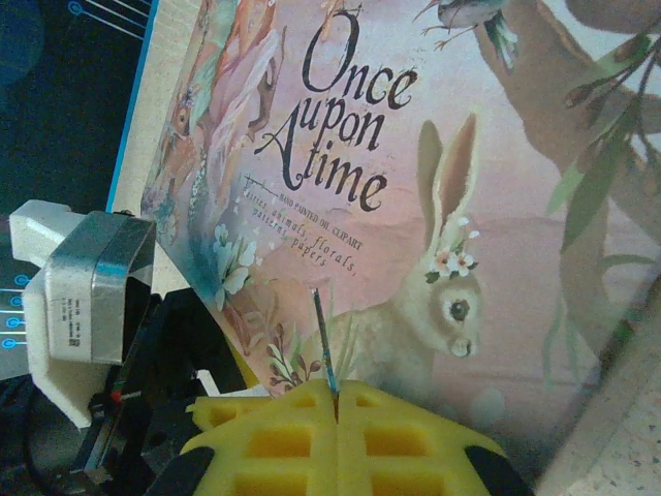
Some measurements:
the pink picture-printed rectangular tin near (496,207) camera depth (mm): 84
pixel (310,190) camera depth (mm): 134
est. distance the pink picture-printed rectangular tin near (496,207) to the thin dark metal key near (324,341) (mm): 57
